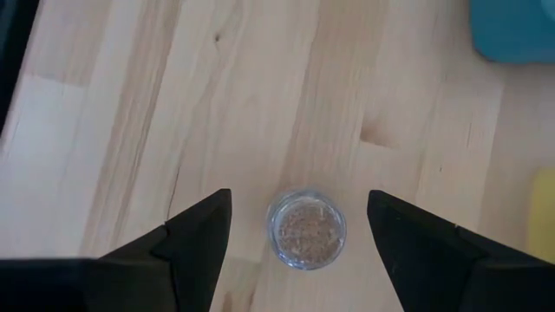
Prompt: distance from camera to the small jar at (305, 229)?
1) 26.9 centimetres
2) 13.2 centimetres
Response: 2)

Prompt: Tell me the distance from the viewpoint to the surface at (524, 164).
1) 36.9 centimetres
2) 19.8 centimetres
3) 5.7 centimetres
4) 10.6 centimetres
Response: 2)

Prompt: Tell me the distance from the camera to the surface at (379, 169).
1) 19.4 centimetres
2) 12.3 centimetres
3) 30.5 centimetres
Response: 1)

Prompt: At what distance from the camera does the surface at (408, 294) appear?
1) 8.1 centimetres
2) 13.5 centimetres
Response: 1)

Prompt: The surface at (215, 282) is less than 6.4 centimetres from camera, true?
1) Yes
2) No
Response: 2)

